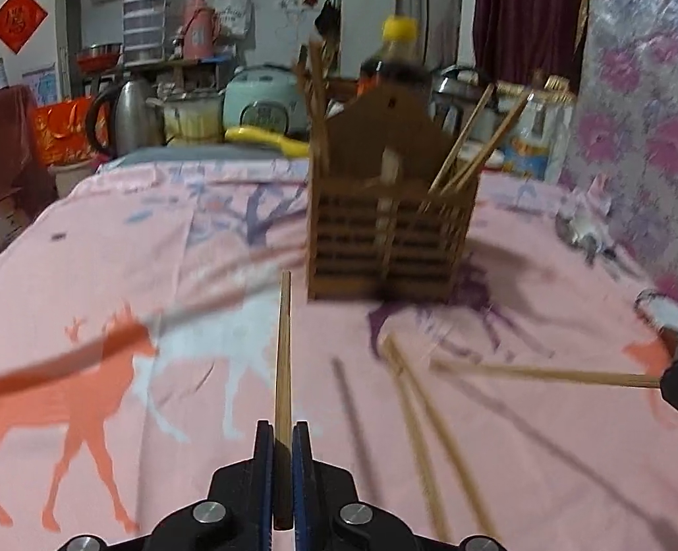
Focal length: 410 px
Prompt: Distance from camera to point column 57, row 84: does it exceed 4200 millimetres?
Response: no

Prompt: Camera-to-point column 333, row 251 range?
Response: 356 millimetres

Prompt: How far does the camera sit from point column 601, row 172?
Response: 711 millimetres

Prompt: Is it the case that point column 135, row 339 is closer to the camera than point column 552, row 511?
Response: no

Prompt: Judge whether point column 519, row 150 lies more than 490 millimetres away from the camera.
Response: yes

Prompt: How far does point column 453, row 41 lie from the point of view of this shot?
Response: 2127 millimetres

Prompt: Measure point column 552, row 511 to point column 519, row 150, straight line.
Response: 827 millimetres

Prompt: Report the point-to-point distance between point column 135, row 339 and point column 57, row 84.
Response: 2345 millimetres

